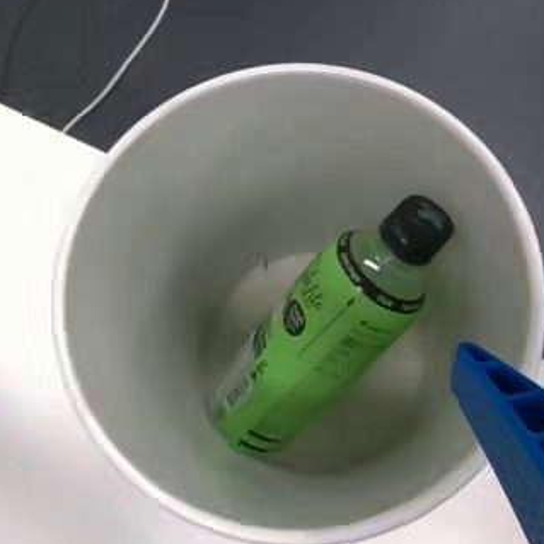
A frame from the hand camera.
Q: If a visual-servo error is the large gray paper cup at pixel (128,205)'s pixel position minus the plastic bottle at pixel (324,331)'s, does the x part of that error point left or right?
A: left
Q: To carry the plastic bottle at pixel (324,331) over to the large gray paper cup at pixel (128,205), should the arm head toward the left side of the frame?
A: yes
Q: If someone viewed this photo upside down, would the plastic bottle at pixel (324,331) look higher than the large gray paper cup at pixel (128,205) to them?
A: yes
